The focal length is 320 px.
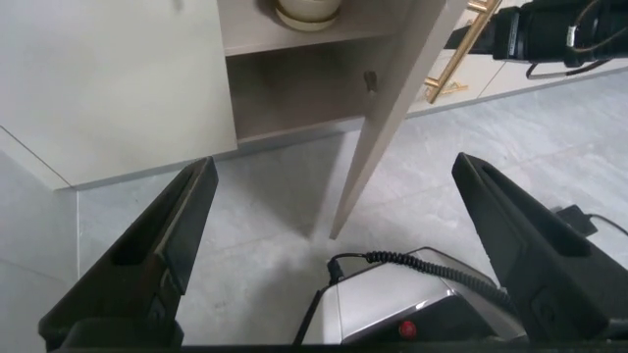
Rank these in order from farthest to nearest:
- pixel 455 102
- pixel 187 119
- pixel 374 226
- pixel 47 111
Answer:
pixel 455 102 > pixel 374 226 > pixel 187 119 > pixel 47 111

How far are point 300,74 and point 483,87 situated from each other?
24.18 inches

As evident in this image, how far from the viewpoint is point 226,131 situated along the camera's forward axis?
0.780 meters

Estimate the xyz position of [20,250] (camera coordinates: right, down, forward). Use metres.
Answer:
(-0.548, 0.131, 0.585)

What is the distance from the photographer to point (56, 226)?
70.9 cm

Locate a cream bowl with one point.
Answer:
(305, 12)

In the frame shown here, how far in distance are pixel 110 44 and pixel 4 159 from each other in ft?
1.049

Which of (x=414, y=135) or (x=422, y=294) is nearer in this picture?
(x=422, y=294)

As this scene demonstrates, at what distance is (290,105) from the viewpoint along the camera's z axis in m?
0.907

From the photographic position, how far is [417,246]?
93.6cm

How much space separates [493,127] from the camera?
1183mm

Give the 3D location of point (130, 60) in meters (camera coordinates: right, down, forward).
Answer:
(-0.310, -0.201, 0.530)

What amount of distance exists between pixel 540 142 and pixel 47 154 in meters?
1.497

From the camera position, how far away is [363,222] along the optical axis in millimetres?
939

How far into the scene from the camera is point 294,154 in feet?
3.243

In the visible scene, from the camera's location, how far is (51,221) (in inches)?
27.39

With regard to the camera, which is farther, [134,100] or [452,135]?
[452,135]

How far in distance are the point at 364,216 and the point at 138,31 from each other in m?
0.707

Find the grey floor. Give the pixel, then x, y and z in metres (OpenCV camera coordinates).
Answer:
(294,245), at (-0.055, 0.179, 0.877)
